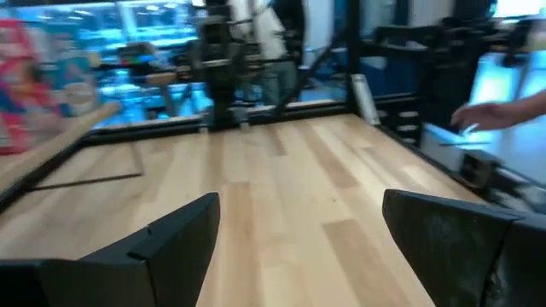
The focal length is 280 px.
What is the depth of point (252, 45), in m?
0.549
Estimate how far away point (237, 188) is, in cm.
46.9
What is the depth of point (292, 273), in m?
0.299
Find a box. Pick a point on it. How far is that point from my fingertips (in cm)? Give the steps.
Where the fingertips would meet: at (301, 204), depth ≈ 11.0 cm
Box: at (74, 89), depth ≈ 39.8 cm
Ahead = object depth - fingertip depth = 39.8 - 11.0 = 28.8 cm
Right of the fingertips ≈ -30.2 cm
Down from the fingertips ≈ -11.6 cm
Total distance = √(ahead² + right² + down²) = √(28.8² + (-30.2)² + (-11.6)²) = 43.3 cm
